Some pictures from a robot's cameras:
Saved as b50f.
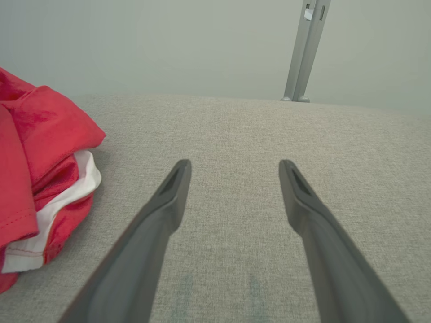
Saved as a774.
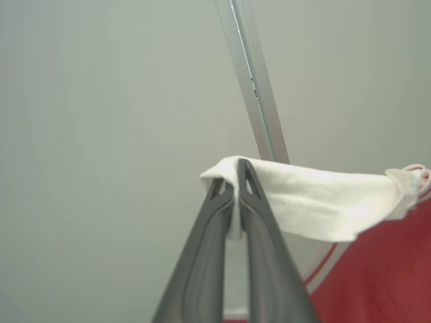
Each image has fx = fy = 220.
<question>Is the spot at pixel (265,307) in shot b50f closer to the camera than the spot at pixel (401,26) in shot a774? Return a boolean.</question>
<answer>true</answer>
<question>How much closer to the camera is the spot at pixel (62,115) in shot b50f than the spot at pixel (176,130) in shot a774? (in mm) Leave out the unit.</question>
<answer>288</answer>
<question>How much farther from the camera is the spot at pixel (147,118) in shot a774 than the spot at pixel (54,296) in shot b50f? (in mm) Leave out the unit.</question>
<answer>330</answer>
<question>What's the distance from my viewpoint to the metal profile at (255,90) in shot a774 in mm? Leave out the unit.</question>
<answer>510</answer>
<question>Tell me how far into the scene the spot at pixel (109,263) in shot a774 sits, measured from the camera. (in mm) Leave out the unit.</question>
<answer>528</answer>
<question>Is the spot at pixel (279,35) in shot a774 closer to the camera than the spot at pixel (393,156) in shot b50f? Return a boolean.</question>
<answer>false</answer>
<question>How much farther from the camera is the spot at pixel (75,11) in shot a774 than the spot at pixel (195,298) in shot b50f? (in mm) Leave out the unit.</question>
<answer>260</answer>
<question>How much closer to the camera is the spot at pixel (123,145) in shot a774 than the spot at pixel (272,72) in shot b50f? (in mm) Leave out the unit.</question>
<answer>170</answer>
